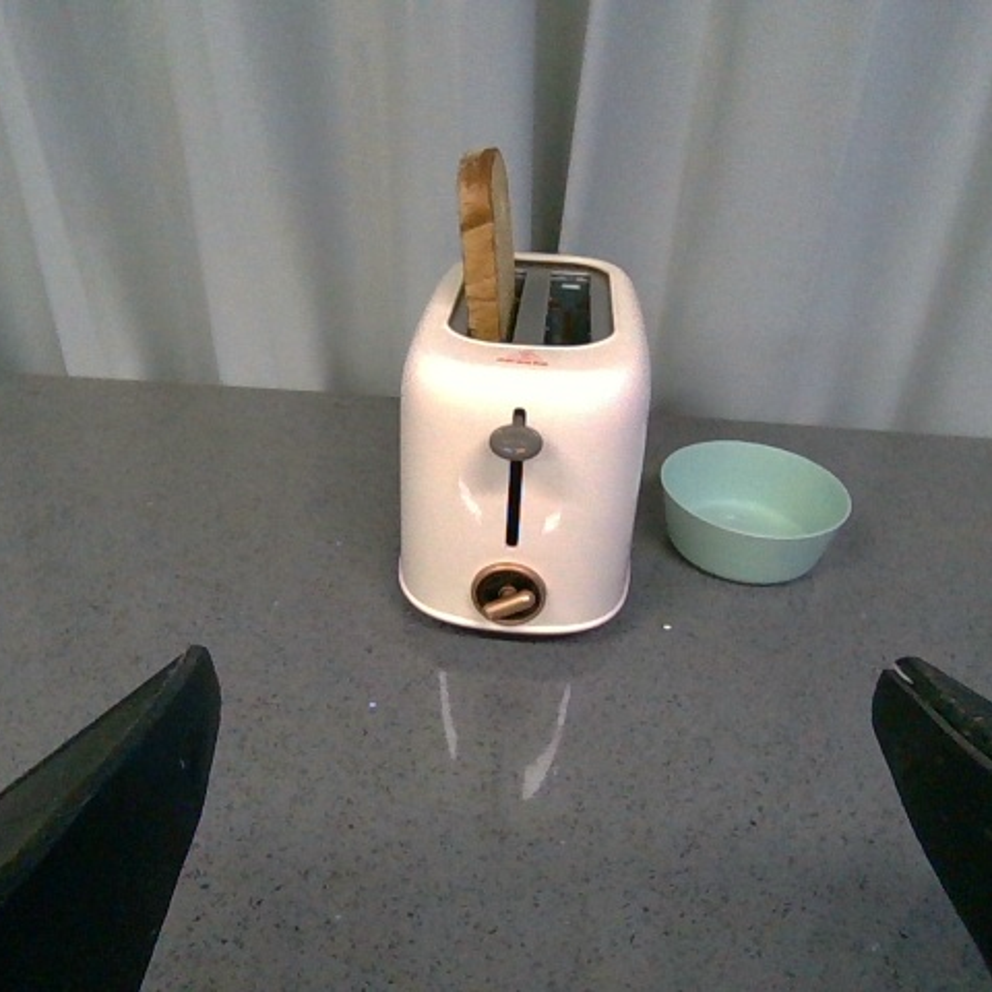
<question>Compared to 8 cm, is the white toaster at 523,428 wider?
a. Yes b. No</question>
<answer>a.</answer>
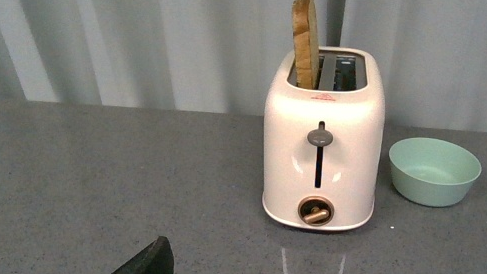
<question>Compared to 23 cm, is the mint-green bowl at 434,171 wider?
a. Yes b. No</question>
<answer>b.</answer>
